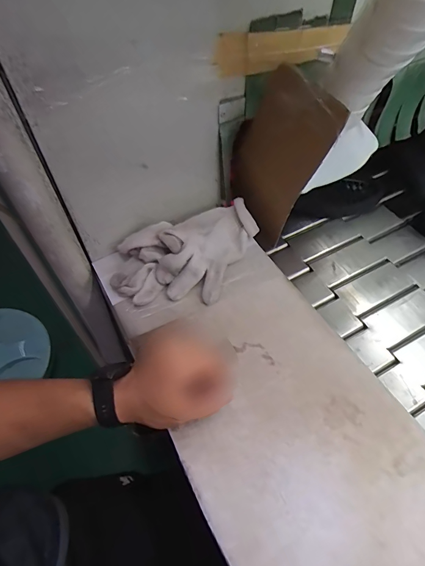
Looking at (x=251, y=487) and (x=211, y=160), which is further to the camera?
(x=211, y=160)

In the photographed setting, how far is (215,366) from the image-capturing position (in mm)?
414

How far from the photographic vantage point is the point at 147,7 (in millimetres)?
399

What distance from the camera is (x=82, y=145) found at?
429mm

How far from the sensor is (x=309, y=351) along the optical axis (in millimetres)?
464

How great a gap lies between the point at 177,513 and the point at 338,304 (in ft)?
1.26

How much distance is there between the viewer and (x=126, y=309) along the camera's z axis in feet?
1.68

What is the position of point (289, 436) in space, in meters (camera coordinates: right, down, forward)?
(0.087, 0.174, 0.405)

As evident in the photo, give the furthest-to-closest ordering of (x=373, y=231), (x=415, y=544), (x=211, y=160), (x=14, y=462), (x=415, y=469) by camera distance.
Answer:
(x=14, y=462) > (x=373, y=231) > (x=211, y=160) > (x=415, y=469) > (x=415, y=544)

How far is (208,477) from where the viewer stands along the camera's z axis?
0.39m

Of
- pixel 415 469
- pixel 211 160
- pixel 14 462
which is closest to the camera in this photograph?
pixel 415 469

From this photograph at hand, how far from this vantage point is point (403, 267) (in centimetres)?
61.3

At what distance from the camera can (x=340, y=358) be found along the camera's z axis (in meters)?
0.46

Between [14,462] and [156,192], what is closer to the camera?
[156,192]

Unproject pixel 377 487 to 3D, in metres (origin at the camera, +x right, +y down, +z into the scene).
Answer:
(0.170, 0.211, 0.369)

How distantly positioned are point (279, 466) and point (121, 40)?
0.54 metres

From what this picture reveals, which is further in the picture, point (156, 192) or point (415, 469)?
point (156, 192)

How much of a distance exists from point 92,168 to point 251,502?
0.43m

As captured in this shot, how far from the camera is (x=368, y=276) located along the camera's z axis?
1.972 feet

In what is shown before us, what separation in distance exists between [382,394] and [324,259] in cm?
26.6

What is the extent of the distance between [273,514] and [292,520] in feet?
0.06

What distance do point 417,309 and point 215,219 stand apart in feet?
1.14

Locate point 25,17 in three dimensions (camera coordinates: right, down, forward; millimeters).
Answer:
(-155, -221, 297)
